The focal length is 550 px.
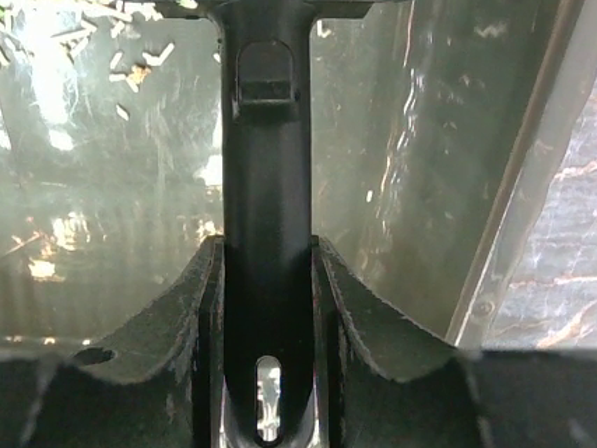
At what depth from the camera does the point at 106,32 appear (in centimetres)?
18.7

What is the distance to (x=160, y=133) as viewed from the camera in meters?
0.214

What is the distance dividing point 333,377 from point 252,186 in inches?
2.06

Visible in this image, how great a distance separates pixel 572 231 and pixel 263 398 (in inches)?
8.66

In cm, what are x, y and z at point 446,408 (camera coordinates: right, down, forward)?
(1.2, 1.4, 4.5)

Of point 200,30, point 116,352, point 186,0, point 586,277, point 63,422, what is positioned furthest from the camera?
point 586,277

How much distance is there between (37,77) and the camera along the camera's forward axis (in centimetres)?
19.3

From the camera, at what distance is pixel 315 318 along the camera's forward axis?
0.131 meters

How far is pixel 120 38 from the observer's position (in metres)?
0.189

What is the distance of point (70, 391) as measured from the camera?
0.040 meters

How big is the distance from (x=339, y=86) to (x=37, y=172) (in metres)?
0.127

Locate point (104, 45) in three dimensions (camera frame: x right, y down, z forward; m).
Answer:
(-0.070, -0.064, 0.190)

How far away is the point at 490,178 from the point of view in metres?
0.186

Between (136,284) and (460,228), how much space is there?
5.85 inches

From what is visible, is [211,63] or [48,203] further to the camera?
[48,203]

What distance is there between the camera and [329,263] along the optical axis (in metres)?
0.126

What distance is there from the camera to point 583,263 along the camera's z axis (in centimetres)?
30.1

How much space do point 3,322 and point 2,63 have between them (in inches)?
5.08

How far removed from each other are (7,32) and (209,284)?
134mm

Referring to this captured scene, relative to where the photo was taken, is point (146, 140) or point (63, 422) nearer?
point (63, 422)

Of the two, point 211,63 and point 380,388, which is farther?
point 211,63

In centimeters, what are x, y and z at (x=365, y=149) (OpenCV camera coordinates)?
(2.9, -3.2, 23.4)

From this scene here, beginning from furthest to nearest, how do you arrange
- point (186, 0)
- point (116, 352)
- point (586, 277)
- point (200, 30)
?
point (586, 277)
point (200, 30)
point (186, 0)
point (116, 352)
